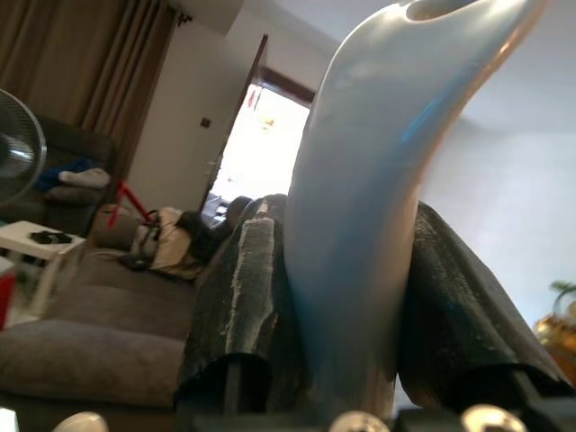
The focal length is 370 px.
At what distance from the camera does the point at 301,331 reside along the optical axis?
0.06 m

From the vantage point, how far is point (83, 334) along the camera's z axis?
2.956 feet

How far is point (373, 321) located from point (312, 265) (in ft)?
0.05

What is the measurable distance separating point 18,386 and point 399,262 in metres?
1.01

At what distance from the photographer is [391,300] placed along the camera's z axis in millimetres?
61

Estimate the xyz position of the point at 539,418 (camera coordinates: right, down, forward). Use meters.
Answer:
(0.047, 0.039, 0.067)

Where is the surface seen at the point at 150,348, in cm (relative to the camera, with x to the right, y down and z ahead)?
(-35.3, 35.7, 93.9)

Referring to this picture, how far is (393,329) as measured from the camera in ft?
0.21

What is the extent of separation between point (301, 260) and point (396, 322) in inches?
0.78

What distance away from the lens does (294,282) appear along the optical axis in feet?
0.20

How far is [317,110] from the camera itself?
2.61 inches

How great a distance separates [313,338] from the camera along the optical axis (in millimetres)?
63

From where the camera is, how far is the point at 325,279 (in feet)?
0.20

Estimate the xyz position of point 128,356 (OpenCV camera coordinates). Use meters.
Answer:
(-0.386, 0.355, 0.881)

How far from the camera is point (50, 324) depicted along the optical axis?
2.972ft
